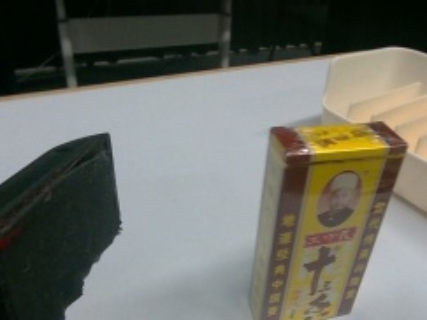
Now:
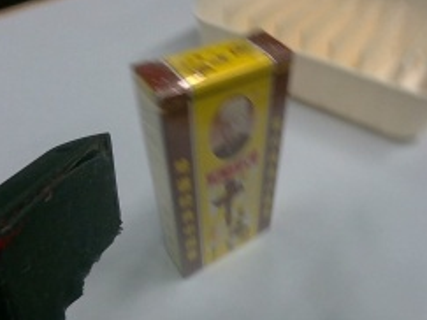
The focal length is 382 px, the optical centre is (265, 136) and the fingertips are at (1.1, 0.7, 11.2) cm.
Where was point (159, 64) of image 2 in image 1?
[291, 130]
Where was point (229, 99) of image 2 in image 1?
[343, 172]
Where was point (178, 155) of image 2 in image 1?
[288, 209]
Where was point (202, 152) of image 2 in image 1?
[308, 213]
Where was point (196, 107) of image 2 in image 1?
[314, 170]
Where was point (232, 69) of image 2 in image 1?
[352, 147]
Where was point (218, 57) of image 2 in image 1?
[341, 135]
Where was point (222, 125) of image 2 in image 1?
[331, 194]
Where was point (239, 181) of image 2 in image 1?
[333, 253]
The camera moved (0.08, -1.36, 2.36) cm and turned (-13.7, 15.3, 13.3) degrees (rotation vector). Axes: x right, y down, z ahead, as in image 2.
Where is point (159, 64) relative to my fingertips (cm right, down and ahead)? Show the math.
Same point in image 1: (291, 130)
Lens distortion: small
Without the rotation = (291, 130) rotated by (13.7, -15.3, -13.3) degrees = (174, 42)
Disparity in y = 42 - 64 = -22 px
Pixels from centre = 42 - 136 = -94 px
Depth = (focal length · move down - pixels from centre · move ahead) / disparity = (382 · (-1.36) - (-94) · 2.36) / (-22) = (-519.52 - (-221.84)) / (-22) = -297.68 / (-22) = 13.5 cm
Right of the camera = (x - centre x) · depth / focal length = (159 - 265) · 13.5 / 382 = -3.7 cm
Down from the camera = (y - centre y) · depth / focal length = (64 - 136) · 13.5 / 382 = -2.5 cm
Offset = (right, down, depth) - fingertips = (-3.7, -2.5, 13.5) - (1.1, 0.7, 11.2) = (-4.8, -3.2, 2.3) cm
If I closed now, would that point be between the fingertips? no
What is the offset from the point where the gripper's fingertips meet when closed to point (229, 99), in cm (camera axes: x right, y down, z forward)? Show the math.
Same point in image 1: (343, 172)
Lens distortion: small
Without the rotation = (343, 172) rotated by (13.7, -15.3, -13.3) degrees = (236, 74)
Disparity in y = 74 - 99 = -25 px
Pixels from centre = 74 - 136 = -62 px
Depth = (focal length · move down - pixels from centre · move ahead) / disparity = (382 · (-1.36) - (-62) · 2.36) / (-25) = (-519.52 - (-146.32)) / (-25) = -373.2 / (-25) = 14.9 cm
Right of the camera = (x - centre x) · depth / focal length = (229 - 265) · 14.9 / 382 = -1.4 cm
Down from the camera = (y - centre y) · depth / focal length = (99 - 136) · 14.9 / 382 = -1.4 cm
Offset = (right, down, depth) - fingertips = (-1.4, -1.4, 14.9) - (1.1, 0.7, 11.2) = (-2.5, -2.1, 3.7) cm
If I closed now, would that point be between the fingertips? no
